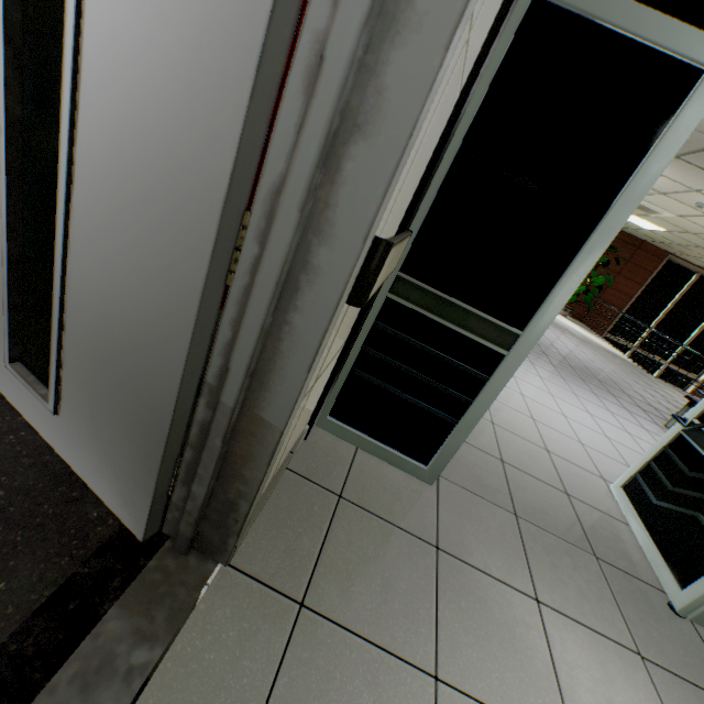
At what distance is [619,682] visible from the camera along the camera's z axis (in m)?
1.41

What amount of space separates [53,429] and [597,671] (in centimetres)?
229

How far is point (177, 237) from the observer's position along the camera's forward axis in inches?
29.7

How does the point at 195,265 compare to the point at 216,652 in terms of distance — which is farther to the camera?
the point at 216,652

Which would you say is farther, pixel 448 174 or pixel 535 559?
pixel 535 559

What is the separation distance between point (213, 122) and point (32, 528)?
1256 mm

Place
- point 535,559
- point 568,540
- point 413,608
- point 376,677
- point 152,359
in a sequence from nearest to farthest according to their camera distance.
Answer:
1. point 152,359
2. point 376,677
3. point 413,608
4. point 535,559
5. point 568,540

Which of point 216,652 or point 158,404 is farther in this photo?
point 216,652

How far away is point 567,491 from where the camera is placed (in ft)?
8.21

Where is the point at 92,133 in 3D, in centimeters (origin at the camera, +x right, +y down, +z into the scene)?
(-59, -50, 80)

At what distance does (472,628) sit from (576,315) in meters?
14.9

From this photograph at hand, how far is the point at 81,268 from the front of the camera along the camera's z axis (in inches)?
37.1

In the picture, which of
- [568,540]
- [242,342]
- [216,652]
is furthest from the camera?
[568,540]

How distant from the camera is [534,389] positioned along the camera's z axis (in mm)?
4137

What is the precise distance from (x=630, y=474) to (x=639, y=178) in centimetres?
232

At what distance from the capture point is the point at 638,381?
7.54 metres

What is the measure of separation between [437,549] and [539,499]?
106cm

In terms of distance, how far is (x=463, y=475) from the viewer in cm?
216

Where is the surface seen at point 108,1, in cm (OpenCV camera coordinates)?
(-48, -69, 69)

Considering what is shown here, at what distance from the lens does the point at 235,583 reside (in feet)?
3.79

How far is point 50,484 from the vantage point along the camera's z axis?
3.87 ft

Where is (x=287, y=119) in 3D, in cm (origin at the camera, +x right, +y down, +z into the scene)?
(-12, -44, 66)

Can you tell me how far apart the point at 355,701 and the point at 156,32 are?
5.57 feet
